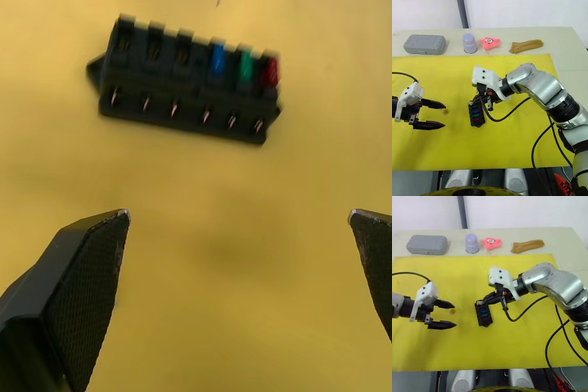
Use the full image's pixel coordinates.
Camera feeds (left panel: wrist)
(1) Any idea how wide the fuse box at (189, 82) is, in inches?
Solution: 1.9 inches.
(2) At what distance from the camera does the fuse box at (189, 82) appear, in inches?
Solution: 6.1 inches.
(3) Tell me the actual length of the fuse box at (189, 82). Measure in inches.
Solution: 3.8 inches.
